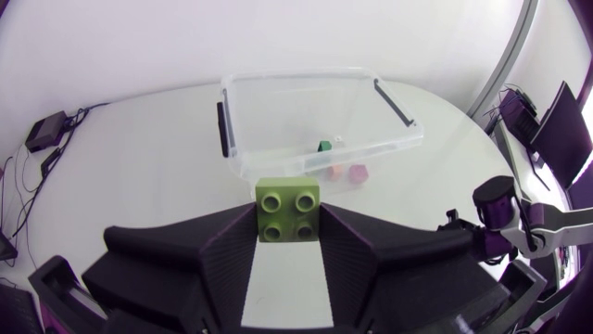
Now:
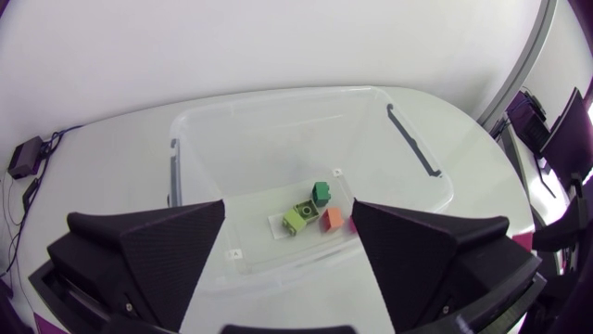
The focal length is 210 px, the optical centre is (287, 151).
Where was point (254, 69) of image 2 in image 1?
[270, 59]
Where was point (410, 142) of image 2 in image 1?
[390, 103]
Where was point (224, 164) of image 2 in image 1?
[252, 119]
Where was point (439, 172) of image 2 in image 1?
[413, 120]
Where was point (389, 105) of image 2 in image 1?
[375, 79]
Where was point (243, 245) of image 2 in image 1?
hidden
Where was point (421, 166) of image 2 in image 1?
[399, 119]
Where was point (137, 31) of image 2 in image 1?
[175, 21]
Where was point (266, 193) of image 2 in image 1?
[281, 151]
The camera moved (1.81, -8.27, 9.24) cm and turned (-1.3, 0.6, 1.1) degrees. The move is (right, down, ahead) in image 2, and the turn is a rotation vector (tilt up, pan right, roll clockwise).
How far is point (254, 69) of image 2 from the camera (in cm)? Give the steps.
In image 1: (270, 59)
Lens distortion: too large to triangulate
Depth ≈ 48.3 cm
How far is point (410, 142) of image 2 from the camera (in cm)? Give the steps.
In image 1: (390, 103)
Lens distortion: too large to triangulate
Depth ≈ 24.1 cm
